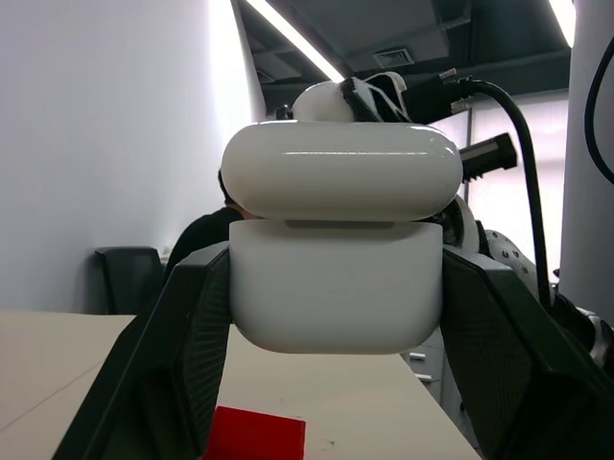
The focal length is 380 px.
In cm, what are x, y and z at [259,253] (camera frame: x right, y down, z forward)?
(-1.1, 0.5, 8.5)

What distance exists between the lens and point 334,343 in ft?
0.276

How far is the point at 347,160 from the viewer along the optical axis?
7.5 centimetres

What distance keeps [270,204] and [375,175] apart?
2.2cm

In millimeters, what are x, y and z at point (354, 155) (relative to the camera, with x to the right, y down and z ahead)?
(9, -15, 75)

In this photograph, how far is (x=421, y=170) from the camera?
75 millimetres

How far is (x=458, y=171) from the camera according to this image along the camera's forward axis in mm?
76

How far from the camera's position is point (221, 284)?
82mm

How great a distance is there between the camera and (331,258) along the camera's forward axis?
8.4 cm

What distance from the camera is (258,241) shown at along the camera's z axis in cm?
8.5

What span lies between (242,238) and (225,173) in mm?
15

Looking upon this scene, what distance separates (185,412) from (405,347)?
0.047 m

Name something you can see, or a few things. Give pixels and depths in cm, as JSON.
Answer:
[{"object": "case", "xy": [336, 249], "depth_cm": 8.5}]

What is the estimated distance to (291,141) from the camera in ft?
0.249

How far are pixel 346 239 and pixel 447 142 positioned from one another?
0.029 metres
